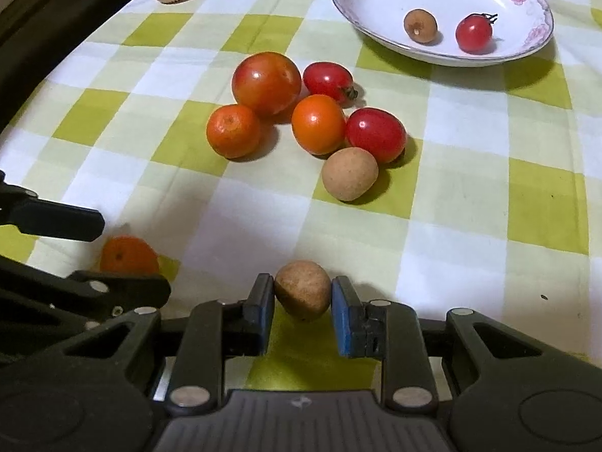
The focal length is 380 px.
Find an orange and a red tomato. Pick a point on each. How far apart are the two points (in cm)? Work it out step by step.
Orange: at (318, 119), depth: about 20.9 cm
Red tomato: at (372, 128), depth: about 20.0 cm
Difference in the image plane: about 2.9 cm
Depth difference = 20.9 - 20.0 = 0.9 cm
Distance = sqrt(difference in the image plane^2 + depth difference^2) = sqrt(2.9^2 + 0.9^2) = 3.0 cm
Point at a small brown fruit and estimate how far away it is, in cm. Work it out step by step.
Pixel: (301, 282)
Edges: (282, 267), (324, 310)
Apparent size = sqrt((324 - 282)^2 + (310 - 267)^2) = 60 px
True size: about 2.3 cm
Distance = focal length * true size / apparent size = 380 * 2.3 / 60 = 14.6 cm
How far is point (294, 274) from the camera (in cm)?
14.0
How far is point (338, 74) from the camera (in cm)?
23.1
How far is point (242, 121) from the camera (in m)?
0.21
